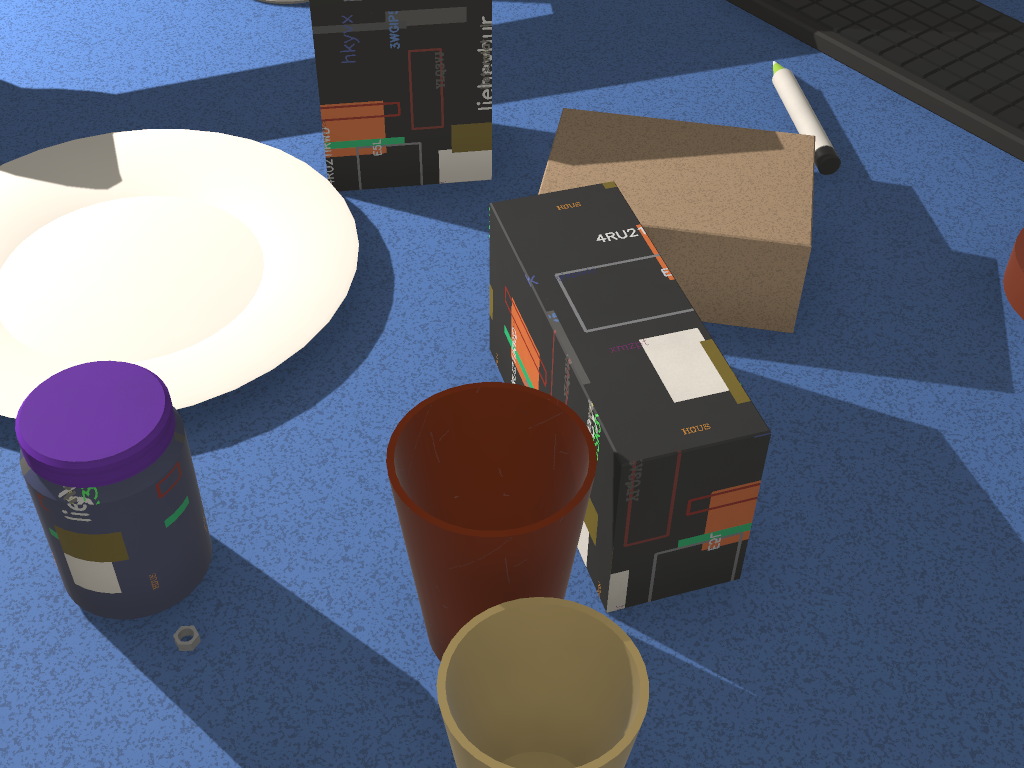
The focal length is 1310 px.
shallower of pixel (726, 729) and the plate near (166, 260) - Pixel (726, 729).
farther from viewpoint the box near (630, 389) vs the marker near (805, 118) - The marker.
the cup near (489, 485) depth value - 55.9 cm.
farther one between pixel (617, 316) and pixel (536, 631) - Pixel (617, 316).
